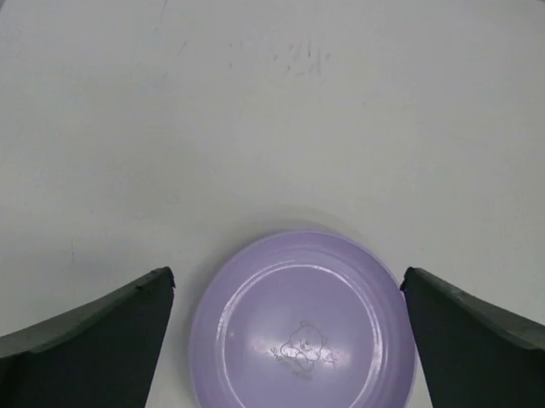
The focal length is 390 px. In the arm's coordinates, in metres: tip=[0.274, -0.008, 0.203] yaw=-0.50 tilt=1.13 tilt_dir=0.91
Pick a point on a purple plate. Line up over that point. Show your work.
Purple plate: at (302, 349)
Spot straight below the gripper: (223, 297)
Error right in the picture ≈ 0.068 m
Error up in the picture ≈ -0.043 m
Picture right, in the arm's axes = (cos(yaw), sin(yaw)) = (cos(-0.50), sin(-0.50)) = (0.878, -0.479)
Picture up, in the arm's axes = (-sin(yaw), cos(yaw)) = (0.479, 0.878)
Move = error right × picture right + error up × picture up = 0.068 × (0.878, -0.479) + (-0.043) × (0.479, 0.878) = (0.039, -0.070) m
Goal = tip + move = (0.274, -0.008) + (0.039, -0.070) = (0.313, -0.078) m
Distance to move = √(0.039² + (-0.070)²) = 0.080 m
Lined up before moving (within 0.02 m)? 0.080 ≥ 0.02, so no
